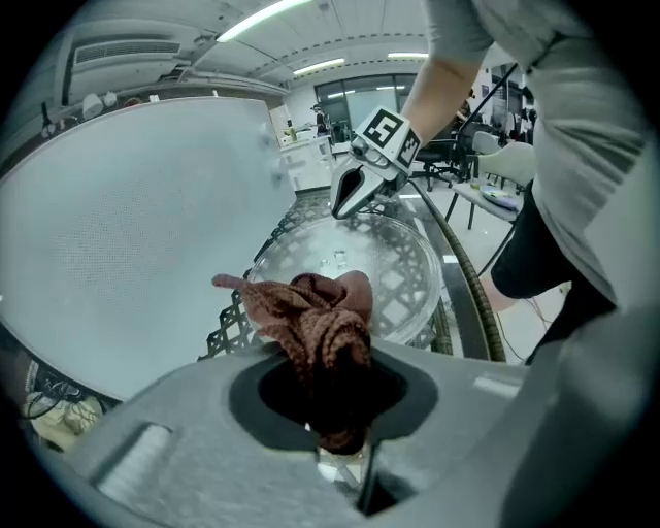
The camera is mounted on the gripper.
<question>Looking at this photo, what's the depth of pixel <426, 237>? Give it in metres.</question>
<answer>approximately 0.230 metres</answer>
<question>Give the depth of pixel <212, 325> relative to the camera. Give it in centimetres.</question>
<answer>approximately 16.6 centimetres</answer>
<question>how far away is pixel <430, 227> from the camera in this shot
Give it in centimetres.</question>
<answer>approximately 24.2 centimetres</answer>
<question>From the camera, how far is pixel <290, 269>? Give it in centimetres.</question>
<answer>approximately 24.6 centimetres</answer>
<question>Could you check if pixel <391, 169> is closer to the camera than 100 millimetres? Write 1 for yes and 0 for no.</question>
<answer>0</answer>
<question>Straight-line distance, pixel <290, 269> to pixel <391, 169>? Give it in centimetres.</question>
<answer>approximately 23.2 centimetres</answer>
